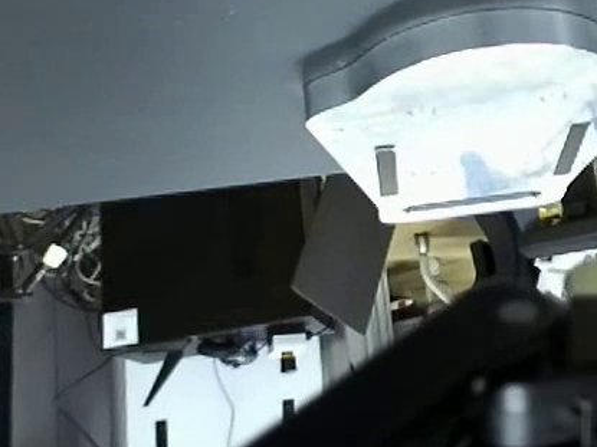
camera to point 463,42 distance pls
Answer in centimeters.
about 48.2 cm
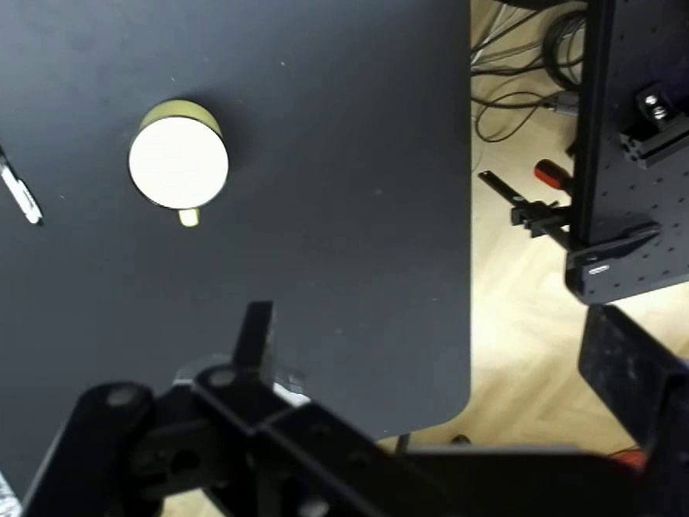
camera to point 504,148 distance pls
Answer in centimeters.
about 167.7 cm
